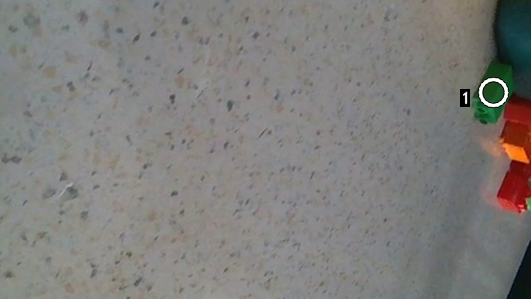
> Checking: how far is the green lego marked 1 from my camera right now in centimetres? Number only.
37.2
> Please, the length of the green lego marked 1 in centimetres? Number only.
5.0
